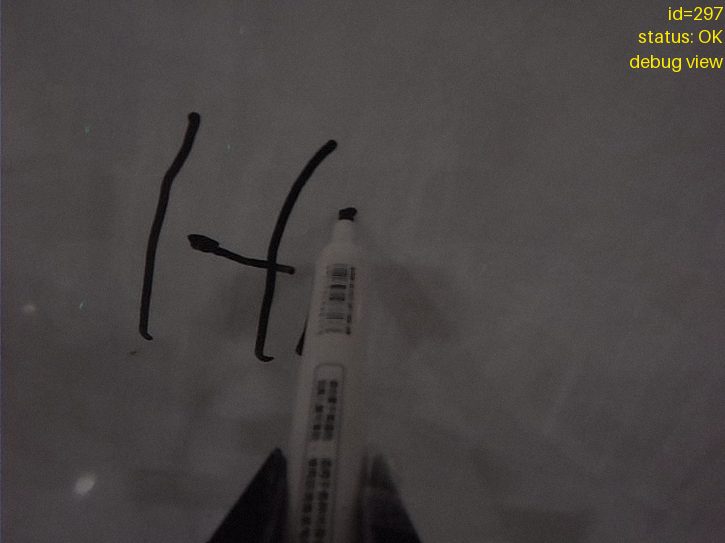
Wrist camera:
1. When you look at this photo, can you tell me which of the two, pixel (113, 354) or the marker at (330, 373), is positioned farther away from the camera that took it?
pixel (113, 354)
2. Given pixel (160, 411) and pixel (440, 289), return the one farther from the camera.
pixel (160, 411)
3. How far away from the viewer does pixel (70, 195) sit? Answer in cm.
17.1 cm
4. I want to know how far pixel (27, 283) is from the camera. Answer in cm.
18.7 cm
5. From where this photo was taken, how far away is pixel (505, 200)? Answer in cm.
15.3 cm
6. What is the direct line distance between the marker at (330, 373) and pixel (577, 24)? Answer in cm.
10.8 cm
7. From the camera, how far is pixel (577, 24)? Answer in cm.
13.4 cm
